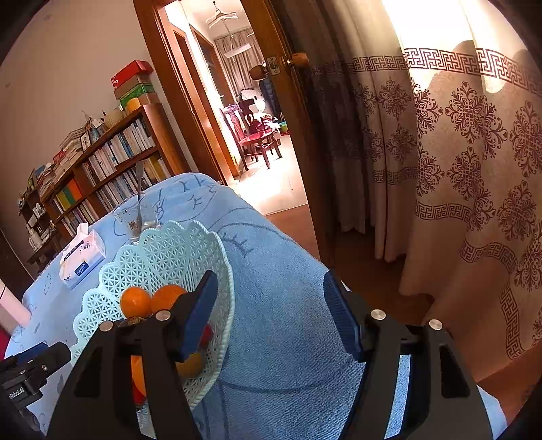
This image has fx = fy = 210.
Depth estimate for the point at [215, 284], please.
About 11.2 centimetres.
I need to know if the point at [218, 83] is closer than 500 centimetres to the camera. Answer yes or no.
Yes.
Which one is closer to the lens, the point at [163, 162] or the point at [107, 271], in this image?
The point at [107, 271].
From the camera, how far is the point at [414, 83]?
About 29.2 centimetres.
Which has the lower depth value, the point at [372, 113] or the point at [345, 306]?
The point at [345, 306].
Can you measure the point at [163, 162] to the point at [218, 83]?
About 355.9 centimetres.
